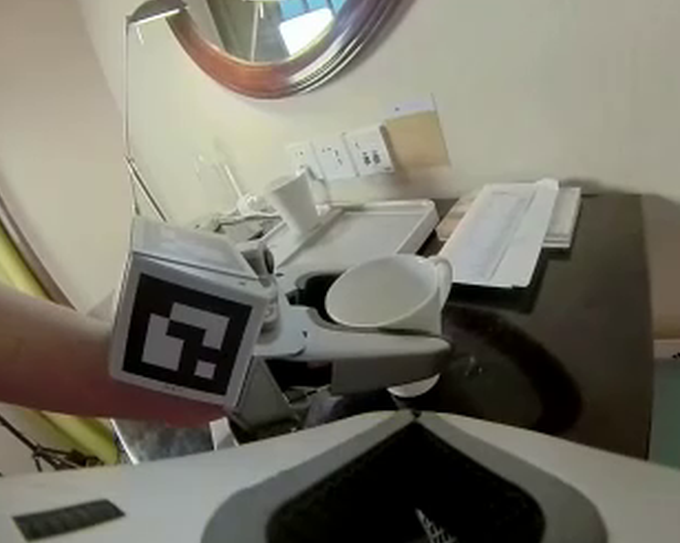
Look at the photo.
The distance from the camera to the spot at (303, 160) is 0.711 m.
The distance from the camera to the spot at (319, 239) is 0.554 m.
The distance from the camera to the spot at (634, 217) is 0.284 m.
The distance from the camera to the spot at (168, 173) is 1.299 m.
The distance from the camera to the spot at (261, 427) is 0.184 m.
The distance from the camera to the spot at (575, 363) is 0.210 m.
